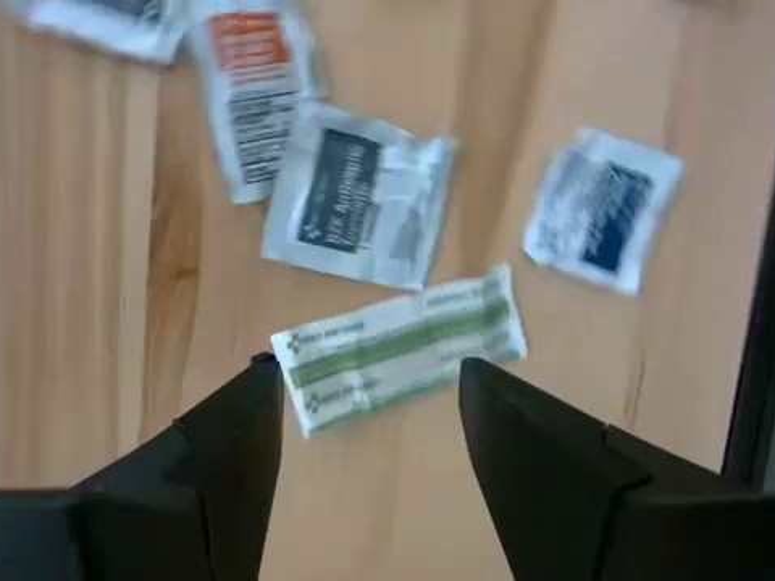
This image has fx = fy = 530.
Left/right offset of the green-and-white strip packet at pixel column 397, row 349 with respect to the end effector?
Right: 1.3 cm
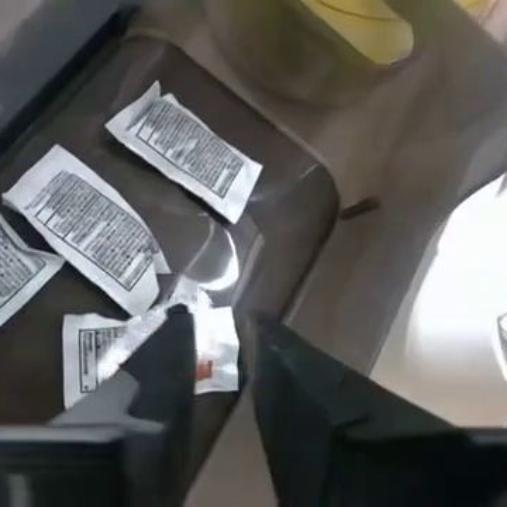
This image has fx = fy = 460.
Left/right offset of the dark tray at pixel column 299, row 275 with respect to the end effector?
Right: 3.6 cm
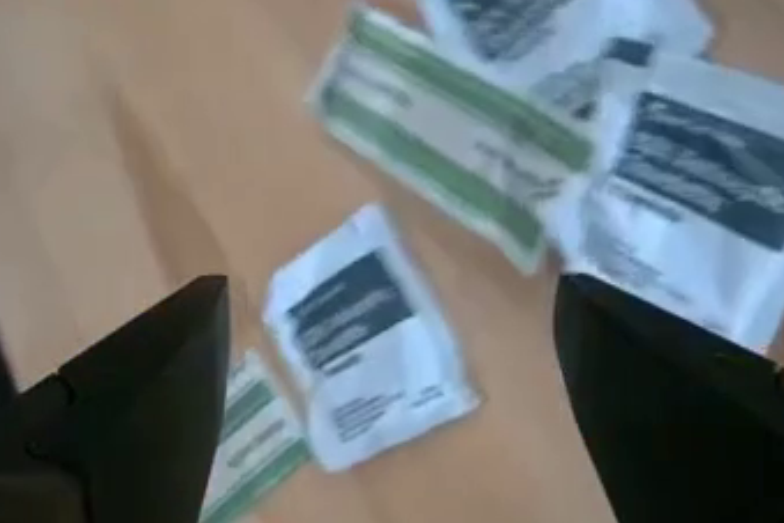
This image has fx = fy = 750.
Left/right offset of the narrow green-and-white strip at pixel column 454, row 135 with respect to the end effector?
Right: 1.8 cm
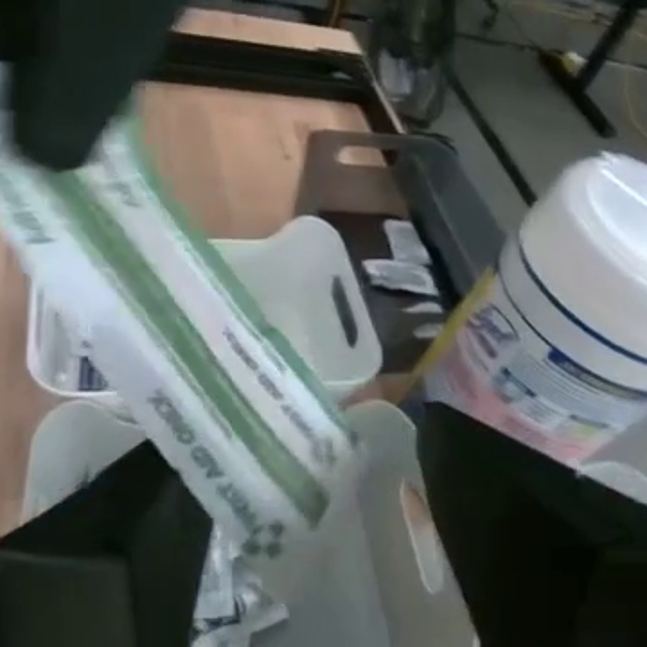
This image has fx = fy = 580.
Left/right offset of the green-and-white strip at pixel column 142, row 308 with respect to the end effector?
Left: 2.9 cm
